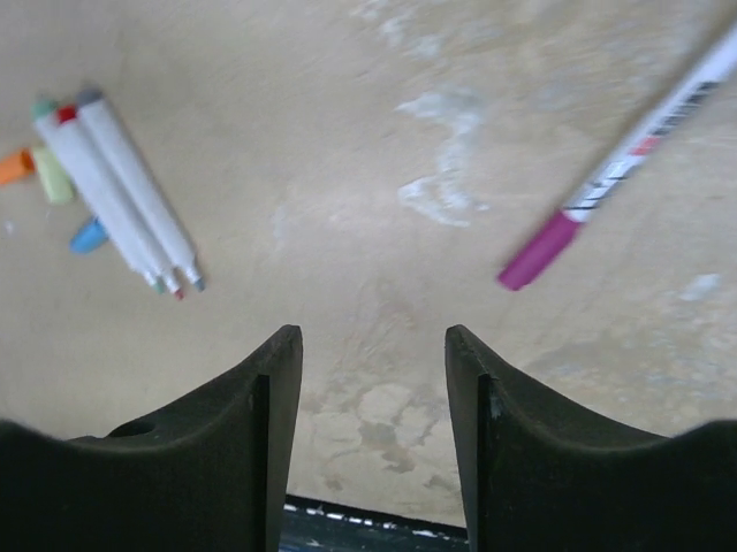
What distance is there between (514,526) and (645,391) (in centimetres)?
19.5

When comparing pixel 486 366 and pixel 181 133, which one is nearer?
pixel 486 366

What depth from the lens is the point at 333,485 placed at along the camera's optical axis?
1.177 feet

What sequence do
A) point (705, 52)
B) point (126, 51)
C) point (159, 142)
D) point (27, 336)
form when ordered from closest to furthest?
point (705, 52) → point (126, 51) → point (159, 142) → point (27, 336)

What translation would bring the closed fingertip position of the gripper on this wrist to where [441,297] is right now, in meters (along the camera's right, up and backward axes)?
(0.034, 0.008, -0.091)

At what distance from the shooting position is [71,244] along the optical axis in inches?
11.21

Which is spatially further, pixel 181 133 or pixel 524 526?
pixel 181 133

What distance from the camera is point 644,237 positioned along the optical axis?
0.194 metres

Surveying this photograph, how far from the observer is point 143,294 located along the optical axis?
305mm

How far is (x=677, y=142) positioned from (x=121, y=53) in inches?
9.03

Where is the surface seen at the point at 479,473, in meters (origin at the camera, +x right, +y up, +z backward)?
(0.022, -0.039, -0.097)

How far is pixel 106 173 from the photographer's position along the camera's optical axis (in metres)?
0.248

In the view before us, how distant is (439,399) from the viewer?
27.8 cm

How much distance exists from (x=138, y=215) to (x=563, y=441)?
252mm

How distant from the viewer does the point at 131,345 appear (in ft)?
1.108

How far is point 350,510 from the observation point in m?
0.368

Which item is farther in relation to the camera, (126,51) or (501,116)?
(126,51)

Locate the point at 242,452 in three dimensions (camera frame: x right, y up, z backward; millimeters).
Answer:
(-21, -29, -81)

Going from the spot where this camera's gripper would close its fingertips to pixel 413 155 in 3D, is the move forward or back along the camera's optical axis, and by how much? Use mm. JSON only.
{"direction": "forward", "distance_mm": 56}

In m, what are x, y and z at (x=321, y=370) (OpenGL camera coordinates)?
(-0.027, -0.056, -0.294)

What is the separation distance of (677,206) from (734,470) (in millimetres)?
182

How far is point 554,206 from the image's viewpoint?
0.653 feet

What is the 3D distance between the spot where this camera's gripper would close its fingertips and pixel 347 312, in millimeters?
115

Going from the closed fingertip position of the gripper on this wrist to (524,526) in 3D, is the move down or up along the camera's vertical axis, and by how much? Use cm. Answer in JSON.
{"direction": "down", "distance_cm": 1.7}

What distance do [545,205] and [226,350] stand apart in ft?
0.682

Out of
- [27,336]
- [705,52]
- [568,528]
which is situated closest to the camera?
[568,528]

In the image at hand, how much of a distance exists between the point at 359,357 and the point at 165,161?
0.468 ft
